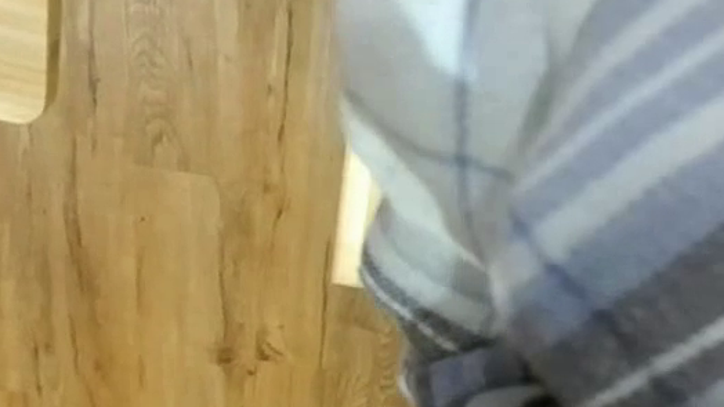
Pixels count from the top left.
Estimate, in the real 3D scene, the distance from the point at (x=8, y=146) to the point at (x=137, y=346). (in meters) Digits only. 0.35
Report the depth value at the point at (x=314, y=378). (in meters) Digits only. 1.55
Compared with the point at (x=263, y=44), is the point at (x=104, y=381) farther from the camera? yes
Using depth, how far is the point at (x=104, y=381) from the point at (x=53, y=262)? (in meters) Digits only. 0.22
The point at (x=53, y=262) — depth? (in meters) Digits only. 1.52
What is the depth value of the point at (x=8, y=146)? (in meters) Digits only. 1.44
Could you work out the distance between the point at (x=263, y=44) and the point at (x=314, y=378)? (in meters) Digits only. 0.52
